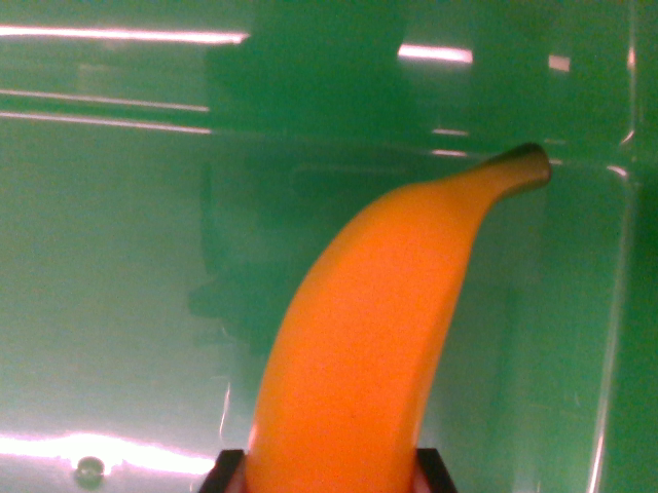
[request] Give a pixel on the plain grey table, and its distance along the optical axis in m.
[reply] I don't see a plain grey table.
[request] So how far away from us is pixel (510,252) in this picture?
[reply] About 0.206 meters.
